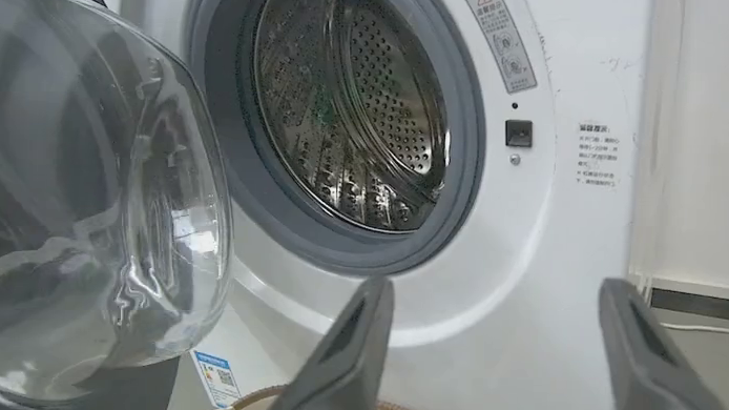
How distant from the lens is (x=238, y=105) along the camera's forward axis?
2.091ft

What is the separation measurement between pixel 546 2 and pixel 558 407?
0.362 meters

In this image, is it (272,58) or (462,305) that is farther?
(272,58)

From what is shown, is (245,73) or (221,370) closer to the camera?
(245,73)

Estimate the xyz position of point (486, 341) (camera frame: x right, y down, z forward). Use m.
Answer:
(0.116, 0.132, 0.486)

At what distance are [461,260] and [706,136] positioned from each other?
21.77 inches

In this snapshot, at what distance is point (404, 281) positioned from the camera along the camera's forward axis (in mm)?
541

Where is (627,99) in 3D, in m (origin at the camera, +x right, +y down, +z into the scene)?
(0.179, -0.075, 0.338)

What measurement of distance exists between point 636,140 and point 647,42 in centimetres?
6.5

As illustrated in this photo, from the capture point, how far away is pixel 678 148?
0.786m

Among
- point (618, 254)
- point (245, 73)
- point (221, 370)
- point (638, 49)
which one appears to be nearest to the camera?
point (638, 49)

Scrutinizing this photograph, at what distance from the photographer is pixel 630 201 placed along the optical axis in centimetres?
36.2

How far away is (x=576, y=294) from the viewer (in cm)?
41.3

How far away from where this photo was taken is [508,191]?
1.431ft

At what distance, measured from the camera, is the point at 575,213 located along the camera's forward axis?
1.273ft

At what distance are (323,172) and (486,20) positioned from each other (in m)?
0.344

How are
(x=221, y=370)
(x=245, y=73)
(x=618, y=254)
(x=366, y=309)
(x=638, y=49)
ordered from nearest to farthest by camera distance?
(x=366, y=309), (x=638, y=49), (x=618, y=254), (x=245, y=73), (x=221, y=370)

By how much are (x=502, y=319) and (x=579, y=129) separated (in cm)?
19.4

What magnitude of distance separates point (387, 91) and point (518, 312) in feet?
1.525

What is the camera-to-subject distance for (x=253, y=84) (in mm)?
649

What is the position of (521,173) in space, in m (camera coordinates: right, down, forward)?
(0.129, -0.027, 0.424)

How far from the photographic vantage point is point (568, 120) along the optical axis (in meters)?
0.367

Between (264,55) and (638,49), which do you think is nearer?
(638,49)
